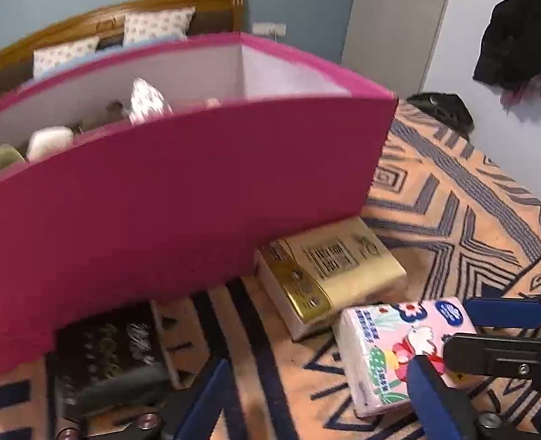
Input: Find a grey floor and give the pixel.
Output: no grey floor in this image
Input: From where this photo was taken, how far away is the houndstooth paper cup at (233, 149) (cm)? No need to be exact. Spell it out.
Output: not in view
Input: Estimate how far from the lens the yellow tissue pack is. [cm] No need to be exact. Spell it out.
Output: fifteen centimetres
Input: Point to the magenta box.
Output: (145, 210)
